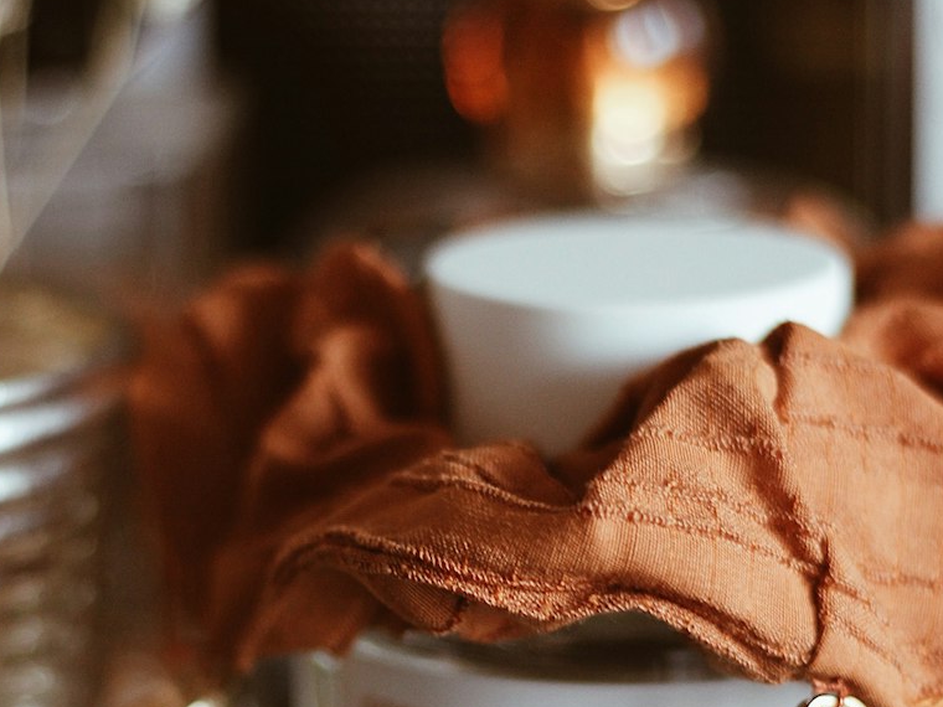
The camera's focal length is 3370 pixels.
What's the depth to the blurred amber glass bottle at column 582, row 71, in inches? Maybe 22.7 inches.
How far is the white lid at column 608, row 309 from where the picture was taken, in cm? Depth: 38.5 centimetres.
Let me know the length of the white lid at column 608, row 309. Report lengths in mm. It's about 48 millimetres long.
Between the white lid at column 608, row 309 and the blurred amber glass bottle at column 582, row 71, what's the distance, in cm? Best guess: 19.9 centimetres.
